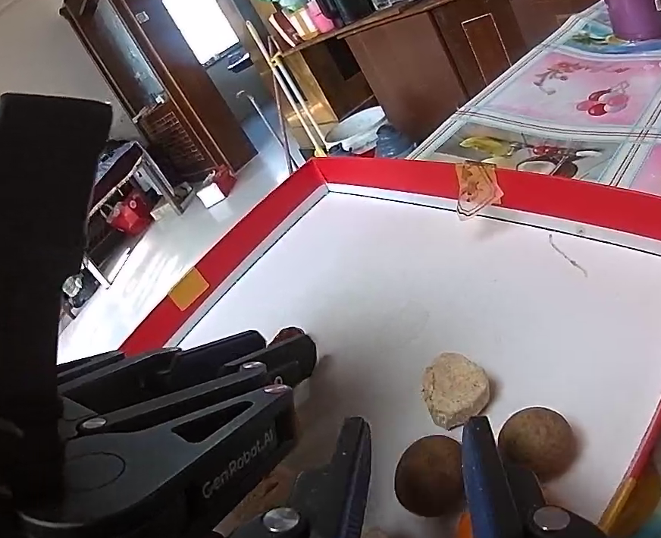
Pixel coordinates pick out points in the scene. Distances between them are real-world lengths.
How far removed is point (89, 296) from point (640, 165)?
152.67 inches

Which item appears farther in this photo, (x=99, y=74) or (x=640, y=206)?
(x=99, y=74)

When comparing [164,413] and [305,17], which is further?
[305,17]

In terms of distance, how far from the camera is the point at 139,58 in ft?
12.166

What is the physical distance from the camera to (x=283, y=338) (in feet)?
0.703

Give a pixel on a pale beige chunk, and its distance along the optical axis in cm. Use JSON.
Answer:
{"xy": [455, 390], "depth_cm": 14.8}

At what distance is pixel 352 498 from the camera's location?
83mm

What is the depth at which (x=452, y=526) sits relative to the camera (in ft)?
0.410

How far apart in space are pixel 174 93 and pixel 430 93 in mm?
2568

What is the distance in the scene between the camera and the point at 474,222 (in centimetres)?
23.3

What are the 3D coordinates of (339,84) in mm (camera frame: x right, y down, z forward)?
(19, -844, 2034)

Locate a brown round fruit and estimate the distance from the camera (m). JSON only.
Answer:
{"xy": [430, 473], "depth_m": 0.127}

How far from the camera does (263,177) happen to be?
3.156 m

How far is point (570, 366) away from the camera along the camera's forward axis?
5.78 inches

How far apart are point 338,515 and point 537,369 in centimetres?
10.6

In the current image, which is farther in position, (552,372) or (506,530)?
(552,372)

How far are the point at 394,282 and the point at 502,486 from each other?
0.496 feet

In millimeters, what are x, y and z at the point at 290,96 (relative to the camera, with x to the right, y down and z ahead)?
(-201, -780, 2030)

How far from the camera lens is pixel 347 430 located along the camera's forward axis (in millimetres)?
110
